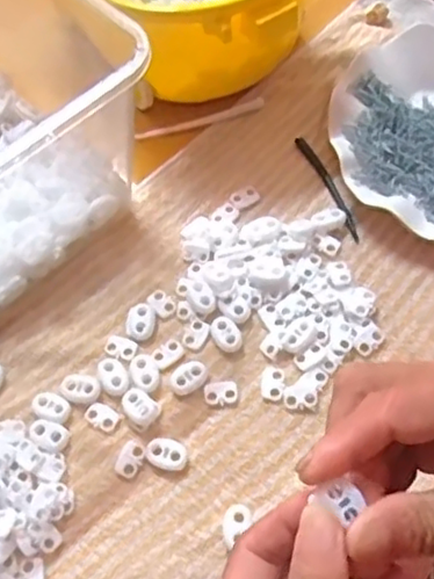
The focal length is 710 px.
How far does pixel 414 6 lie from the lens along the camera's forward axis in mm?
541

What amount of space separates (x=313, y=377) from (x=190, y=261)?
0.340 feet

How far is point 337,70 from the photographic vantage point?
0.51 meters

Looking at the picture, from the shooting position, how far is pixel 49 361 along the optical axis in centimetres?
41.3

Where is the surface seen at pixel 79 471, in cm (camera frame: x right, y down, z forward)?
(-7.4, 9.7, 38.5)

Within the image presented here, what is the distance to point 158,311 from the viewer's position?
0.42m

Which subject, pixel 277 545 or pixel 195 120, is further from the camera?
pixel 195 120

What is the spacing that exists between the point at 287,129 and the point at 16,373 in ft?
0.79

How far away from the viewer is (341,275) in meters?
0.42

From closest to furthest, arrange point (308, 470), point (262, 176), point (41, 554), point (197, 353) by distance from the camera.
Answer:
1. point (308, 470)
2. point (41, 554)
3. point (197, 353)
4. point (262, 176)

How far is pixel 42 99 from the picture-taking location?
19.93 inches

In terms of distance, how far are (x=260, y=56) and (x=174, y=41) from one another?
0.06 m

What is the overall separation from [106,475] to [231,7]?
0.901 ft

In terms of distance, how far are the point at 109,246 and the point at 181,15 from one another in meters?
0.15

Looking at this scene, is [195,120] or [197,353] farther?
[195,120]

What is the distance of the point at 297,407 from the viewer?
39.7 cm

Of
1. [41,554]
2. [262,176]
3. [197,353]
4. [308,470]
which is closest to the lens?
[308,470]

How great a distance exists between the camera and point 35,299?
0.43 metres

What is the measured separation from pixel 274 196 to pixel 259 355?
113 millimetres

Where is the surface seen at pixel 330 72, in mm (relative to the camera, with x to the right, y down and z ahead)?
(83, -160, 513)

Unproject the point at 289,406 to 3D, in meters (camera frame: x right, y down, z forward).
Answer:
(0.040, 0.064, 0.397)

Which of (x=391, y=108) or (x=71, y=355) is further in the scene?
(x=391, y=108)

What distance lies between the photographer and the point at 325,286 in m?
0.42
